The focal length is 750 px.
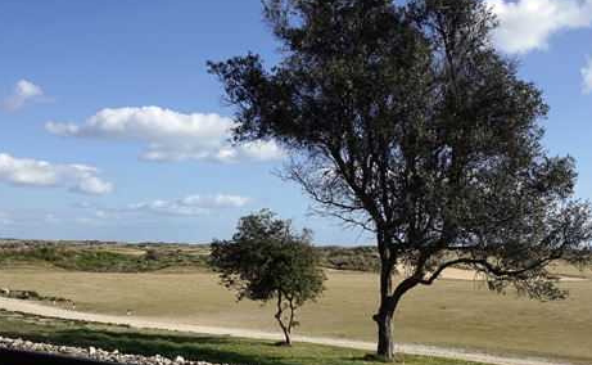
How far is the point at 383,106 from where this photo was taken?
19334 mm

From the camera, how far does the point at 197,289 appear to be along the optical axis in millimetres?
58202

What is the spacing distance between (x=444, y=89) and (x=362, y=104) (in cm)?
235

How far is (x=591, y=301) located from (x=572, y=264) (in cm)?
3406

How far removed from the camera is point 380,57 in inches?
798

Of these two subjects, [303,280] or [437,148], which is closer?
[437,148]

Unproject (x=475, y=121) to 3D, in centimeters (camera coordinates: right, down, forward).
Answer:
(470, -160, 1927)

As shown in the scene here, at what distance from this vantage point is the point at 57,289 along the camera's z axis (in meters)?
52.3

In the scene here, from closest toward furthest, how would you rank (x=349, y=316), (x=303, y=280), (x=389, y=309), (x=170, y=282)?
(x=389, y=309), (x=303, y=280), (x=349, y=316), (x=170, y=282)

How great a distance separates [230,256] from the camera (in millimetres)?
28341

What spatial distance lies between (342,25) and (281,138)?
3.59 metres

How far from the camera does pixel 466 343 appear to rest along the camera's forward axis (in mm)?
32182

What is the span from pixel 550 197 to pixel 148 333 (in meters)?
15.7

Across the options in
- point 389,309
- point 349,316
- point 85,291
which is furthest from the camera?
point 85,291

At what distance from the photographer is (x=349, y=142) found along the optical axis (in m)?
20.2

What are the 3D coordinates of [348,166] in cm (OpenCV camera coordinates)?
(148, -45, 2080)

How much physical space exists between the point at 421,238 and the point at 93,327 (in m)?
15.0

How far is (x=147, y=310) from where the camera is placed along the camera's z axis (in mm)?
44439

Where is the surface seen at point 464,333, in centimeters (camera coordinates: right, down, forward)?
(843, 756, 3679)

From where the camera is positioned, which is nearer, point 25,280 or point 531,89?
point 531,89

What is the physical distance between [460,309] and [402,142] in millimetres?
30786

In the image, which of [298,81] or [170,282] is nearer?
[298,81]

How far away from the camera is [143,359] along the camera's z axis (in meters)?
14.6
